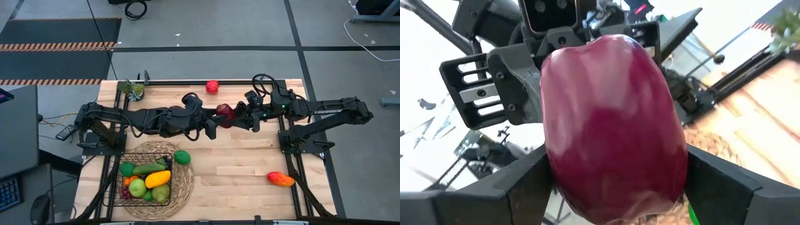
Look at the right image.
Question: what depth is the apple seen at (612, 125) at
A rough figure will do.
Answer: The depth is 71 millimeters.

Question: Pixel (782, 103) is how far from the camera? A rough figure will do.
Answer: I'd estimate 461 millimeters.

Question: Check whether the distance from the camera to pixel (693, 139) exceeds 1000 millimeters. Reply YES or NO.
Answer: NO

